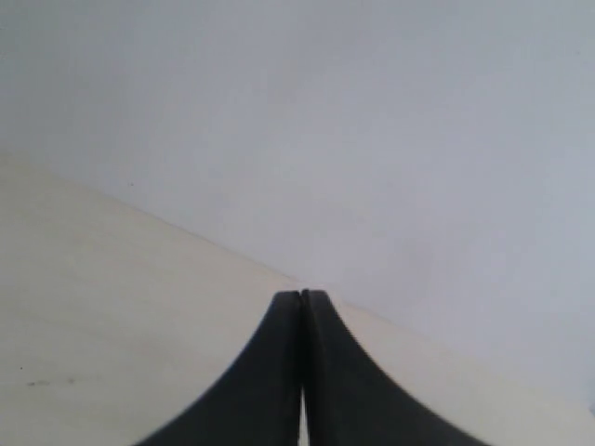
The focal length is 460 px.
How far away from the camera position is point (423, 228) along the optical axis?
0.741 meters

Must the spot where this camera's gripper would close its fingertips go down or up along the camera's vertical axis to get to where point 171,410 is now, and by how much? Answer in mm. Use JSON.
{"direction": "down", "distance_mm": 146}

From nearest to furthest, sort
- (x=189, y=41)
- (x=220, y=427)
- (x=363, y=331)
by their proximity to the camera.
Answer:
(x=220, y=427) → (x=189, y=41) → (x=363, y=331)

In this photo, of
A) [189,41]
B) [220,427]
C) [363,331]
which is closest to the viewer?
[220,427]

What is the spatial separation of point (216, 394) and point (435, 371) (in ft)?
2.533

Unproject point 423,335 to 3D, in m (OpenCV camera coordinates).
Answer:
(0.232, 0.242, 0.835)

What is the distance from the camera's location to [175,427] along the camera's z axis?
2.44 inches

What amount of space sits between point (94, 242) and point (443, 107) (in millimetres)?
504

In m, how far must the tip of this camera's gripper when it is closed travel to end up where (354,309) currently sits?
0.699

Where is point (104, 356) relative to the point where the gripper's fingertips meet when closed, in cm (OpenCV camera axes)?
(-17.0, 10.4, 28.7)

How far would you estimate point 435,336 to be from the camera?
2.753 feet

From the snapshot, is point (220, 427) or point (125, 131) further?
point (125, 131)

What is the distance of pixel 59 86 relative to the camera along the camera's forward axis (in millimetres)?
579

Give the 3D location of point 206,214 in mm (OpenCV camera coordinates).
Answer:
(-132, 17, 680)

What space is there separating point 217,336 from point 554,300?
2.120ft

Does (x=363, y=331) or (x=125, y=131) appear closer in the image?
(x=125, y=131)

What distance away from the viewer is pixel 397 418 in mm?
64

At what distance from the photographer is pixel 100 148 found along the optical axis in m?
0.618

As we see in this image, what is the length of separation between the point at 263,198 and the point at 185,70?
0.210 metres

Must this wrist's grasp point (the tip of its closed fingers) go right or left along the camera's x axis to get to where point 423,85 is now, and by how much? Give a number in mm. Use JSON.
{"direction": "right", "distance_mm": 178}

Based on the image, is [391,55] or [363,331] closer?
[391,55]

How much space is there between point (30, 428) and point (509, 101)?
681 mm

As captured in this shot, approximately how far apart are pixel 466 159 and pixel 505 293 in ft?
0.915

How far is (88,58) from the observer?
0.568 meters

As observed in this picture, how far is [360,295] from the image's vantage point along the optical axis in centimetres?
78.1

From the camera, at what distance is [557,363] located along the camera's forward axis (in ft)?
3.003

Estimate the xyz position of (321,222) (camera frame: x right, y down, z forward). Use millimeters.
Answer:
(40, 31, 712)
